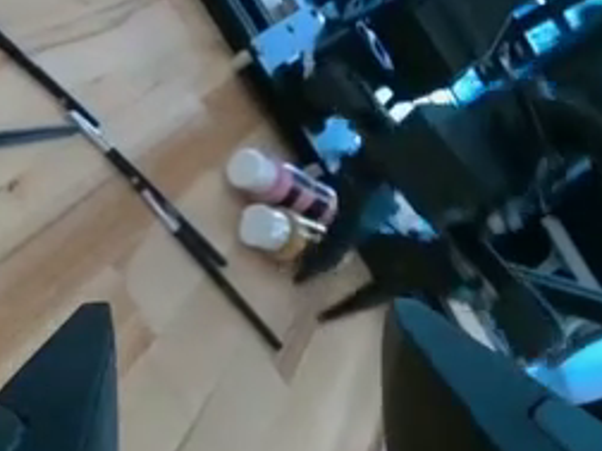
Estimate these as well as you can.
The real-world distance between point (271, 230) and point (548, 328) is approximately 0.18 m.
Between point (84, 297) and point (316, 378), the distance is 0.21 m.
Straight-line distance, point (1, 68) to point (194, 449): 0.21 m.
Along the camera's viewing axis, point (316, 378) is 0.52 m out.
